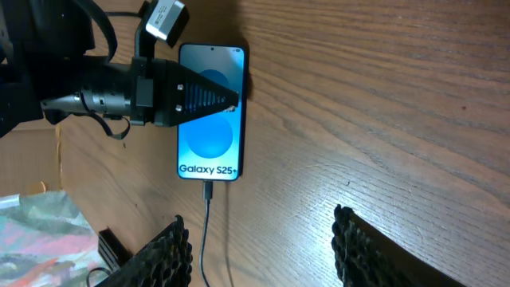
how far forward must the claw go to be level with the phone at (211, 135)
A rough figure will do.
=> 0.20 m
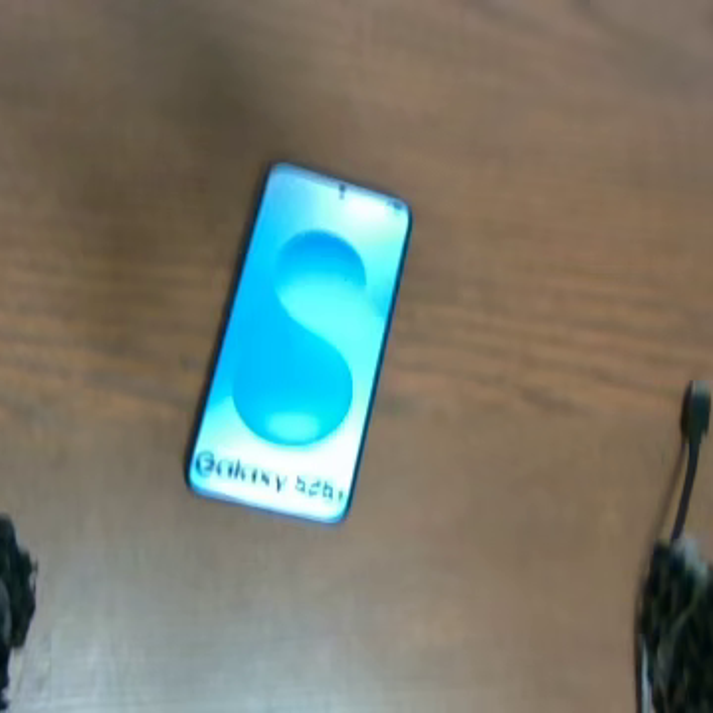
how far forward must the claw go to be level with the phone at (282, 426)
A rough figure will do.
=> 0.17 m
